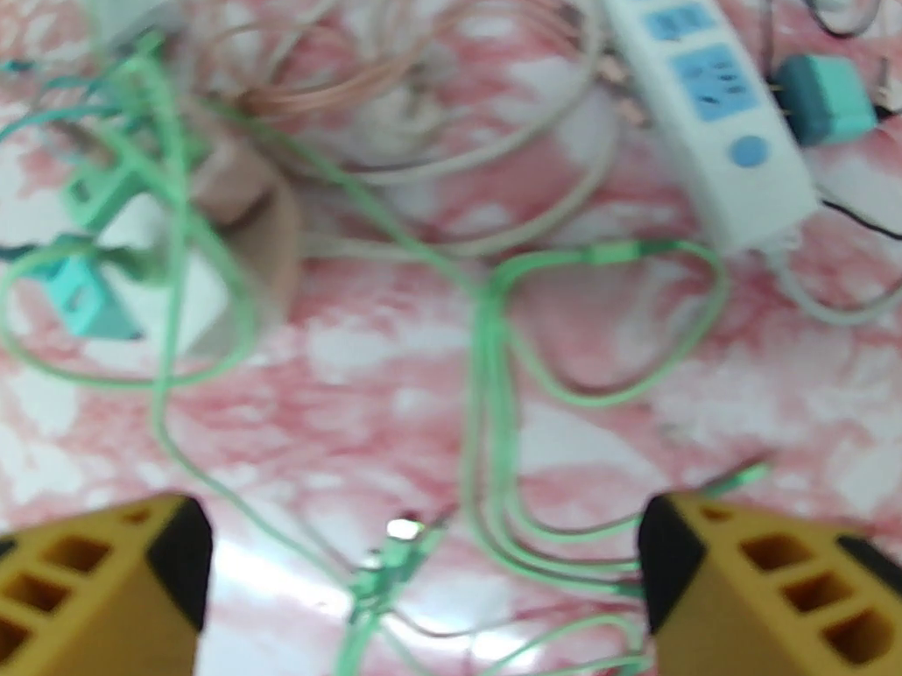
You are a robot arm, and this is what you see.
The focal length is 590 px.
Of the loose teal adapter and the white power strip, which one is farther from the gripper's fingertips? Answer: the loose teal adapter
Tell me: right or left, which direction moves the gripper away from the socket? Answer: right
Compared to the socket, which way vertically is the loose teal adapter in the image, down or up? Answer: up
gripper goes 0.07 m forward, fingertips short of the socket? Yes or no? Answer: yes
